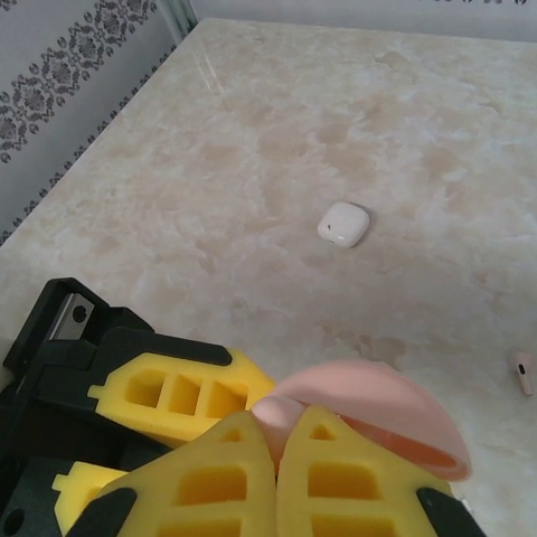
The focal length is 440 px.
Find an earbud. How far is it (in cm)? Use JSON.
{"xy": [519, 360], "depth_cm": 33.6}
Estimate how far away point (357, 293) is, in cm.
41.5
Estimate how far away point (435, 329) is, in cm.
37.8
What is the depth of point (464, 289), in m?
0.389
